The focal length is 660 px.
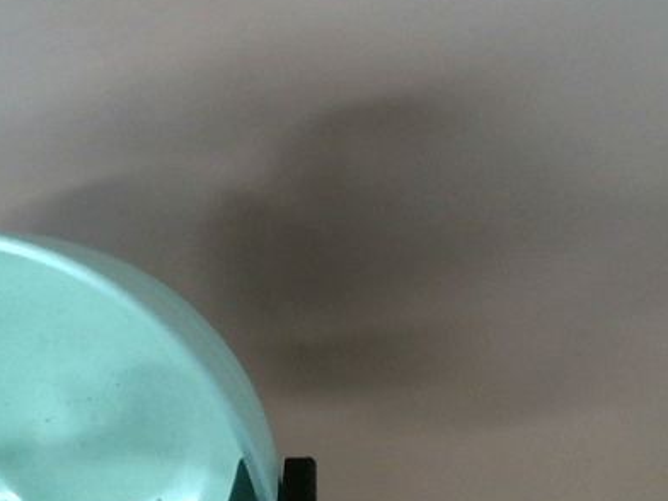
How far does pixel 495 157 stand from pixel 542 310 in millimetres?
61

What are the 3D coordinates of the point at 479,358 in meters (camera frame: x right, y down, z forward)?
(0.056, 0.041, 0.254)

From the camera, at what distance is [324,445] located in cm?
28.1

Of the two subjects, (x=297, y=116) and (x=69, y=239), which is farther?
(x=69, y=239)

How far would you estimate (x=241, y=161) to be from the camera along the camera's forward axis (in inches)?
9.29

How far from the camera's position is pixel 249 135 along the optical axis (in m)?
0.232

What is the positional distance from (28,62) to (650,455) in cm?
27.8

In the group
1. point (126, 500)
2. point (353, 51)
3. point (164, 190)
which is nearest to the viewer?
point (126, 500)

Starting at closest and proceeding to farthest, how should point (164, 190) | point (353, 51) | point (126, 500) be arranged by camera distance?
point (126, 500) → point (353, 51) → point (164, 190)

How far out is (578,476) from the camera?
269mm

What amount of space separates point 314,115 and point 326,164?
1.8cm

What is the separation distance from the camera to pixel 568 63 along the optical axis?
0.681 ft

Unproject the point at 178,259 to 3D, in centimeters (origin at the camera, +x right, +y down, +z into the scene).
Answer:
(-6.1, 0.4, 25.6)

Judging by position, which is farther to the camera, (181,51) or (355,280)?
(355,280)

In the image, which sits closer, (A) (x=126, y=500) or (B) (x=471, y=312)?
(A) (x=126, y=500)

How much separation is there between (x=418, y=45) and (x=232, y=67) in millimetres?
63

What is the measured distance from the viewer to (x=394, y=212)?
0.773 feet

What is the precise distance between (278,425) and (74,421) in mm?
108

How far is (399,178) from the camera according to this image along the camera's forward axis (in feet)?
0.755

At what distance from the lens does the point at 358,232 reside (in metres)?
0.240

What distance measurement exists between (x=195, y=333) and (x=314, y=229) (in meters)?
0.097

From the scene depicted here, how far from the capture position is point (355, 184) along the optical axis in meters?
0.234

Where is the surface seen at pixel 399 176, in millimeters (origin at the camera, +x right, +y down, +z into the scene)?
(23, -26, 230)
